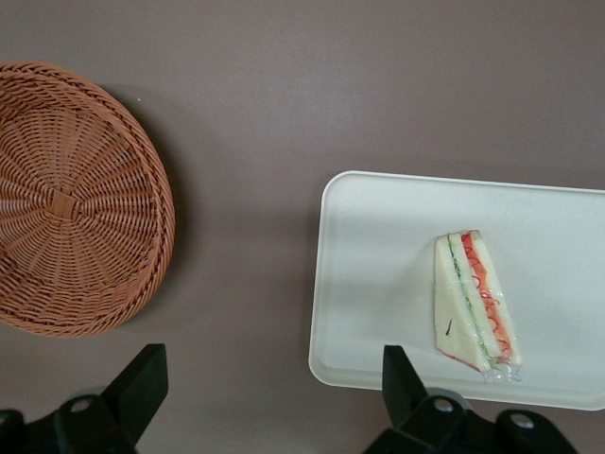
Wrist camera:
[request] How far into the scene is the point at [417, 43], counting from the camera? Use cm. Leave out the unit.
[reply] 37.7
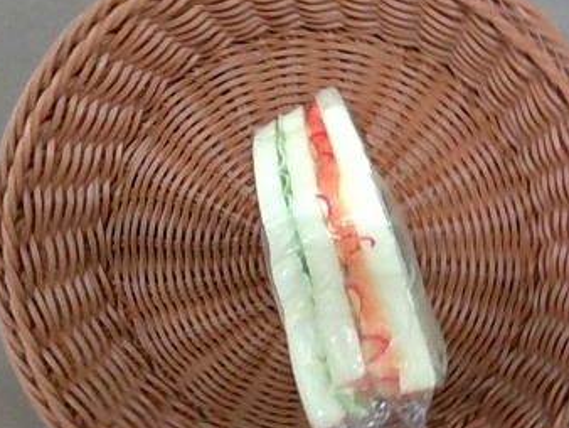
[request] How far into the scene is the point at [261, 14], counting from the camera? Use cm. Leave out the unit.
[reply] 31.4
